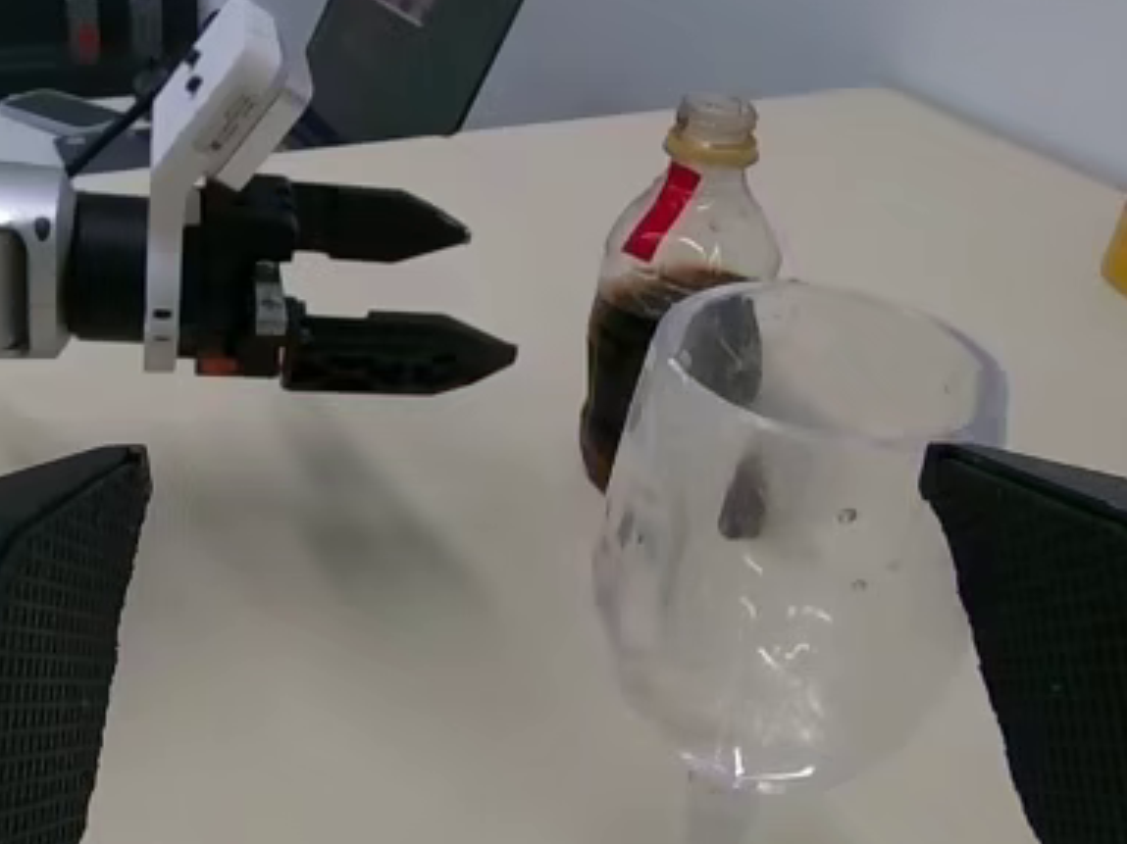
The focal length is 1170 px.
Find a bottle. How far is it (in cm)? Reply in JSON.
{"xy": [690, 236], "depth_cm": 38.5}
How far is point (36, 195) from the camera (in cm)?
34.7
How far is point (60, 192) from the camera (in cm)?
35.1
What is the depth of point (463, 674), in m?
0.357
